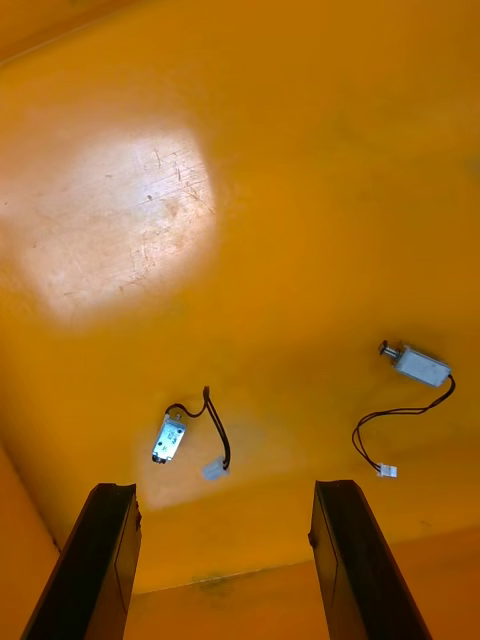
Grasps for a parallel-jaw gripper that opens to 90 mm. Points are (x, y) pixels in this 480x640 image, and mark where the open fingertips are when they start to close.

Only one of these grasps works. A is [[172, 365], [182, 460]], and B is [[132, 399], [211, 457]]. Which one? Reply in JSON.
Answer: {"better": "B", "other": "slips"}

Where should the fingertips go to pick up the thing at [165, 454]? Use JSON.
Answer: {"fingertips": [[139, 419], [204, 441]]}

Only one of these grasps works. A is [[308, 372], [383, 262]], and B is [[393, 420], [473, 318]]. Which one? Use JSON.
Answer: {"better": "B", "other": "misses"}

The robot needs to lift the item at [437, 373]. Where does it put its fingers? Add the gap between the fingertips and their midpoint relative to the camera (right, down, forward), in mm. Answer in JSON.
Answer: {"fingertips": [[388, 390], [429, 324]], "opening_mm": 34, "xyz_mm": [78, 21, 171]}

